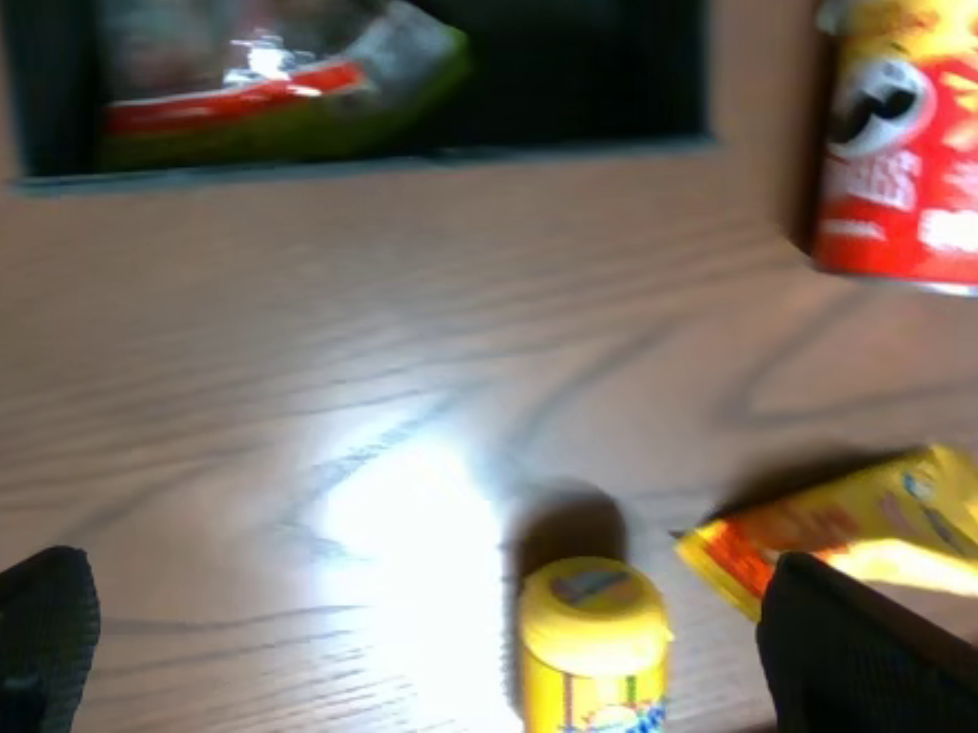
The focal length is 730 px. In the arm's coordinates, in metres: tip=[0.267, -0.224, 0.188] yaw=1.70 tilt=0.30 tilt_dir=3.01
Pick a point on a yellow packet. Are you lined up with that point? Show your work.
Yellow packet: pixel (905, 524)
Spot straight below the gripper: (380, 336)
Gap right in the picture ≈ 0.205 m
Gap up in the picture ≈ -0.069 m
Picture right, in the arm's axes = (cos(yaw), sin(yaw)) = (cos(1.70), sin(1.70)) = (-0.129, 0.992)
Picture up, in the arm's axes = (-sin(yaw), cos(yaw)) = (-0.992, -0.129)
Move = gap right × picture right + gap up × picture up = 0.205 × (-0.129, 0.992) + (-0.069) × (-0.992, -0.129) = (0.042, 0.212) m
Target = tip + move = (0.267, -0.224) + (0.042, 0.212) = (0.309, -0.012) m
Distance to move = √(0.042² + 0.212²) = 0.216 m
Lined up (within 0.02 m)? 0.216 ≥ 0.02, so no
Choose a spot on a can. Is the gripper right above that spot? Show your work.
Can: pixel (965, 27)
Spot straight below the gripper: (380, 336)
Gap right in the picture ≈ 0.174 m
Gap up in the picture ≈ 0.106 m
Picture right, in the arm's axes = (cos(yaw), sin(yaw)) = (cos(1.70), sin(1.70)) = (-0.129, 0.992)
Picture up, in the arm's axes = (-sin(yaw), cos(yaw)) = (-0.992, -0.129)
Move = gap right × picture right + gap up × picture up = 0.174 × (-0.129, 0.992) + 0.106 × (-0.992, -0.129) = (-0.128, 0.159) m
Target = tip + move = (0.267, -0.224) + (-0.128, 0.159) = (0.139, -0.065) m
Distance to move = √((-0.128)² + 0.159²) = 0.204 m
Lined up (within 0.02 m)? 0.204 ≥ 0.02, so no
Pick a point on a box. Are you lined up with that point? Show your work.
Box: pixel (574, 3)
Spot straight below the gripper: (380, 336)
Gap right in the picture ≈ 0.072 m
Gap up in the picture ≈ 0.127 m
Picture right, in the arm's axes = (cos(yaw), sin(yaw)) = (cos(1.70), sin(1.70)) = (-0.129, 0.992)
Picture up, in the arm's axes = (-sin(yaw), cos(yaw)) = (-0.992, -0.129)
Move = gap right × picture right + gap up × picture up = 0.072 × (-0.129, 0.992) + 0.127 × (-0.992, -0.129) = (-0.135, 0.055) m
Target = tip + move = (0.267, -0.224) + (-0.135, 0.055) = (0.132, -0.169) m
Distance to move = √((-0.135)² + 0.055²) = 0.146 m
Lined up (within 0.02 m)? 0.146 ≥ 0.02, so no
